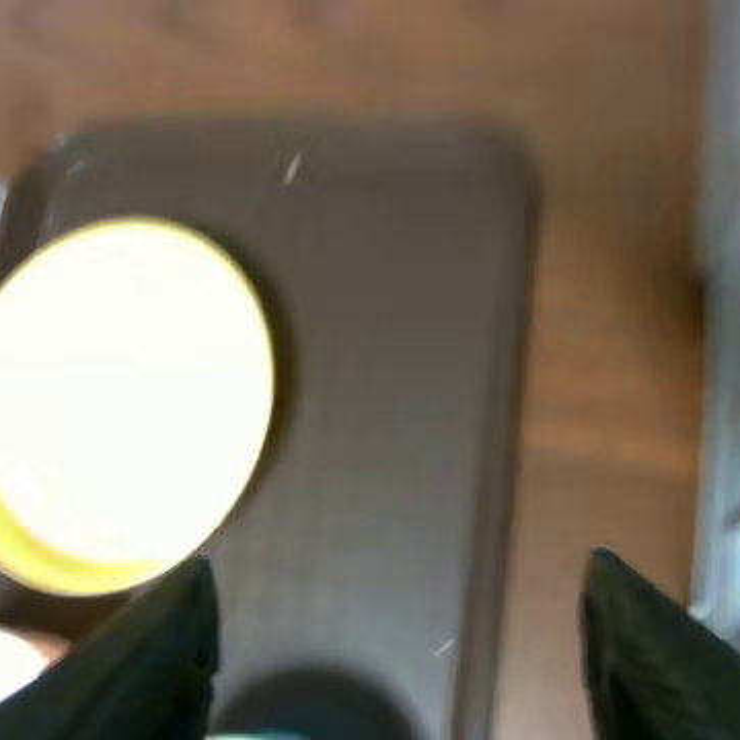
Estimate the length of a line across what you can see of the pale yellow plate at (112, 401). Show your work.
True span: about 19.3 cm
Opposite edges: (21, 582), (196, 233)
Apparent span = sqrt((196 - 21)^2 + (582 - 233)^2) = 390 px
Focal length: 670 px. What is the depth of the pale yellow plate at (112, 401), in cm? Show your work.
Distance from the camera = focal length * true span / apparent span = 670 * 19.3 / 390 = 33.2 cm
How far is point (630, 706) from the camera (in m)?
0.079
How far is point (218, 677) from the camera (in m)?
0.309
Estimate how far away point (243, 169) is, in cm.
36.4
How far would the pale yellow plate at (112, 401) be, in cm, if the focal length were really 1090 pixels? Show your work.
Distance from the camera = focal length * true span / apparent span = 1090 * 19.3 / 390 = 53.9 cm
